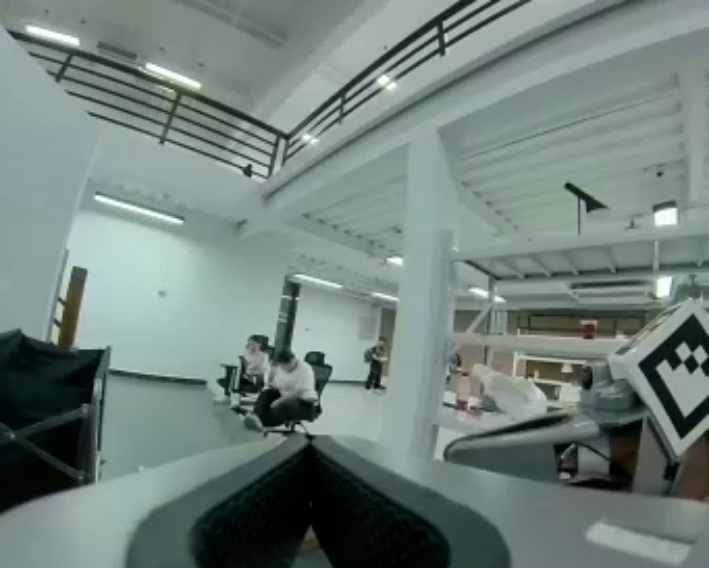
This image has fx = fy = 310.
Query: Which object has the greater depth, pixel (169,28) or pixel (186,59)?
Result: pixel (186,59)
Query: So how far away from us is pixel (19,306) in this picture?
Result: around 104 centimetres
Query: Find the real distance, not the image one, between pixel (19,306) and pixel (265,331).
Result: around 383 centimetres
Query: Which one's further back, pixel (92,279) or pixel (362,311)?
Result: pixel (362,311)
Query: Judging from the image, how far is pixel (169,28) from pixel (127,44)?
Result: around 91 centimetres
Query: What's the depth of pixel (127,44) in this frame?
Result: around 393 centimetres
